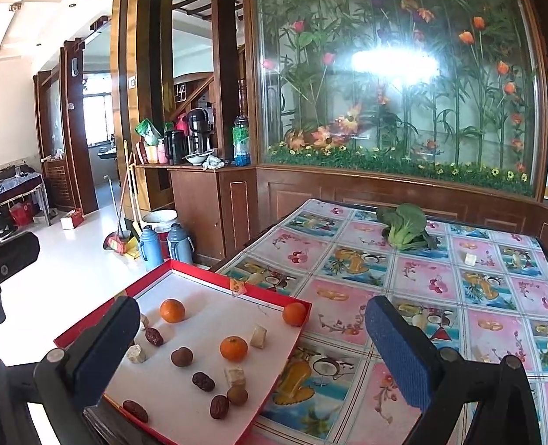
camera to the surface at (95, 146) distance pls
3990 millimeters.

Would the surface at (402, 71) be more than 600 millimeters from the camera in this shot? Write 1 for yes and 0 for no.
1

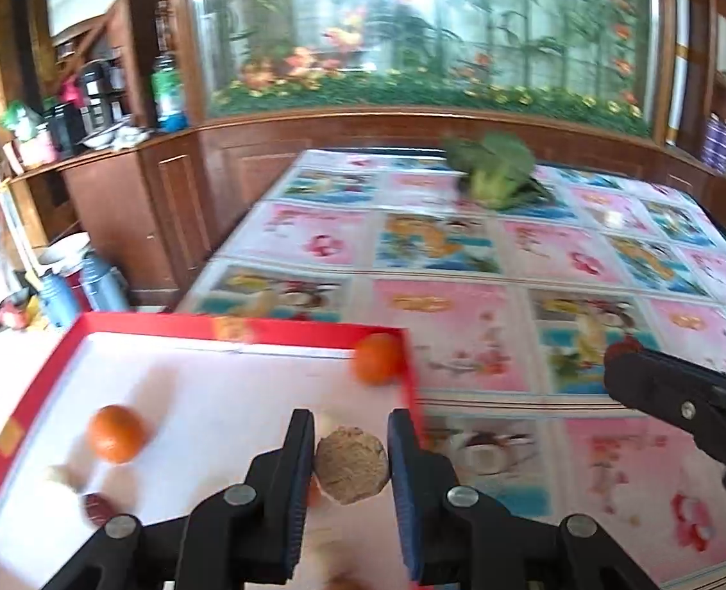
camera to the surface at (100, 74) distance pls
1223 millimeters.

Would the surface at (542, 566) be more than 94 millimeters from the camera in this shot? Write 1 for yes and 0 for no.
0

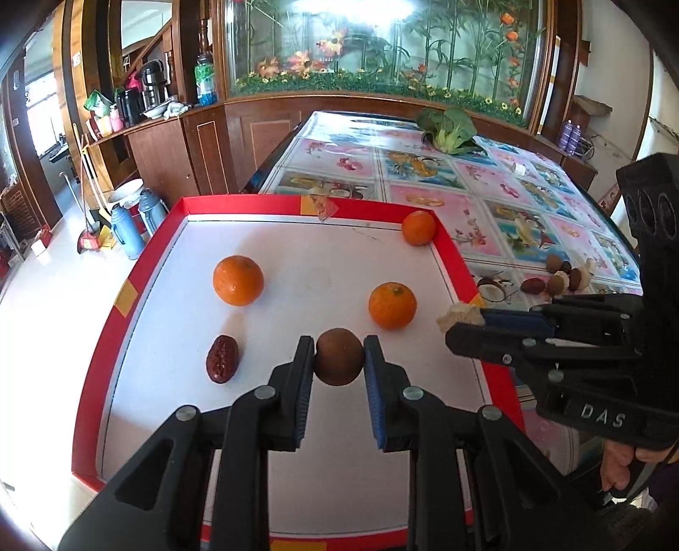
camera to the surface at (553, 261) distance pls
230 millimeters.

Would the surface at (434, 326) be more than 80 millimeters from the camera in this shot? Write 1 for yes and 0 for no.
1

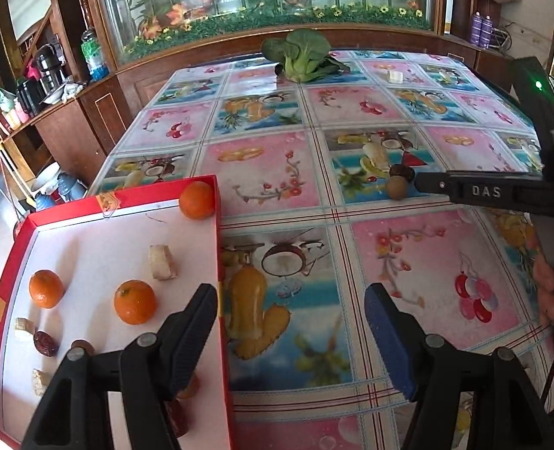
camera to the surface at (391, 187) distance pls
220 millimeters.

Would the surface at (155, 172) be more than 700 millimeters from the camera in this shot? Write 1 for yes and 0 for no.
0

